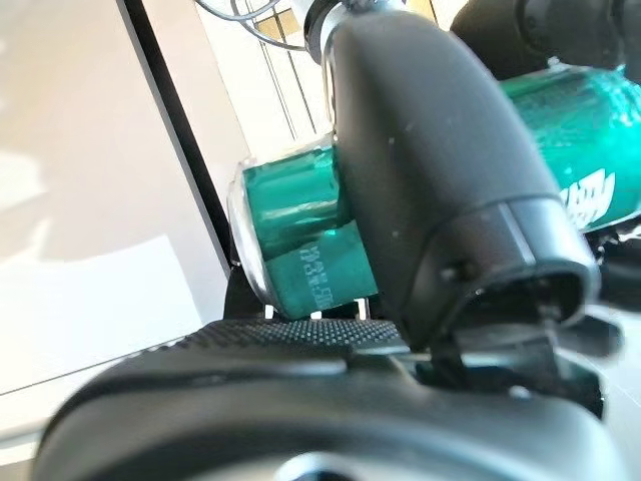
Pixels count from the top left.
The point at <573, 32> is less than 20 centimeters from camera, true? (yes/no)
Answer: Yes
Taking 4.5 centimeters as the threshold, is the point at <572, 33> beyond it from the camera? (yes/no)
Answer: Yes
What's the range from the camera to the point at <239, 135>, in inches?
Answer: 9.6 inches
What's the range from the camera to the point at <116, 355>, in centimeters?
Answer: 28.9 centimeters
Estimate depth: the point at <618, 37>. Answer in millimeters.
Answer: 82 millimeters
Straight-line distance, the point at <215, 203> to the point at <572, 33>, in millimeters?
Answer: 235 millimeters
